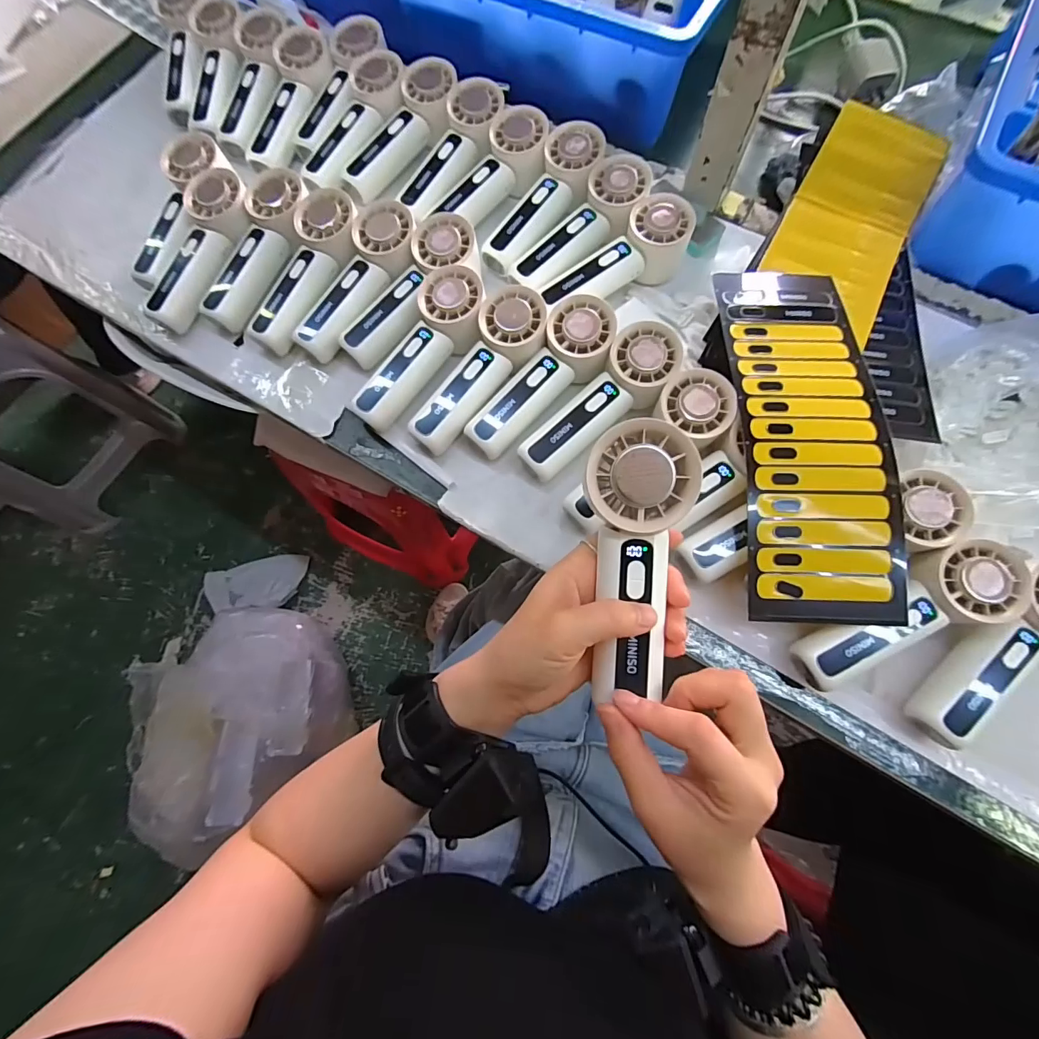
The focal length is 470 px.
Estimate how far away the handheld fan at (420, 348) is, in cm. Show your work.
Edges: (473, 268), (376, 432)
Real span ≈ 16.6 cm
Span in the image = √((473 - 376)² + (432 - 268)²) = 191 px
Distance from the camera = focal length × real span / span in the image = 470 × 16.6 / 191 = 40.8 cm
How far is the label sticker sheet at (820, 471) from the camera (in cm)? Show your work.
Edges: (796, 275), (833, 625)
Real span ≈ 27.4 cm
Span in the image = √((833 - 796)² + (625 - 275)²) = 352 px
Distance from the camera = focal length × real span / span in the image = 470 × 27.4 / 352 = 36.6 cm
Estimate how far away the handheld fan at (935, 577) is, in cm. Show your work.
Edges: (791, 658), (1030, 564)
Real span ≈ 18.1 cm
Span in the image = √((1030 - 791)² + (658 - 564)²) = 257 px
Distance from the camera = focal length × real span / span in the image = 470 × 18.1 / 257 = 33.1 cm
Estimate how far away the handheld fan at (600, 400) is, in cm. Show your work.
Edges: (672, 329), (539, 479)
Real span ≈ 16.5 cm
Span in the image = √((672 - 539)² + (479 - 329)²) = 200 px
Distance from the camera = focal length × real span / span in the image = 470 × 16.5 / 200 = 38.8 cm
